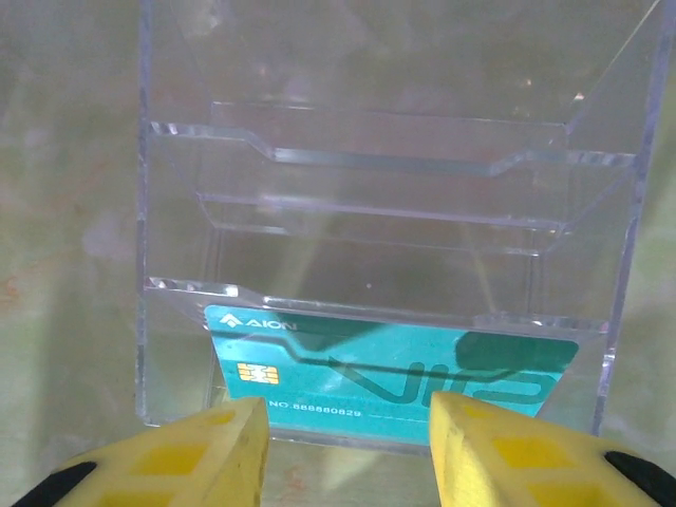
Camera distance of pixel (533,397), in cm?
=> About 10.2 centimeters from the camera.
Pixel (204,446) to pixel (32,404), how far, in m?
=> My estimate is 0.118 meters.
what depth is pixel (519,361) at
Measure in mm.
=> Its depth is about 95 millimeters.
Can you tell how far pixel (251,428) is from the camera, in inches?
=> It's about 3.2 inches away.
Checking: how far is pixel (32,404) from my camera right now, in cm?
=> Pixel (32,404) sits about 14.5 centimeters away.
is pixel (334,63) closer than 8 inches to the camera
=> Yes
